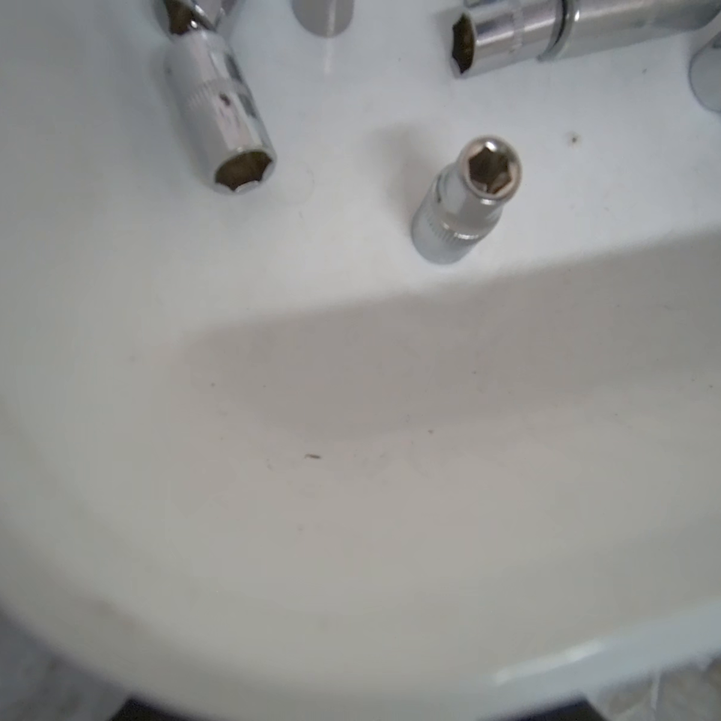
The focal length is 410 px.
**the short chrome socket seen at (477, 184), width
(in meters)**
0.015 meters

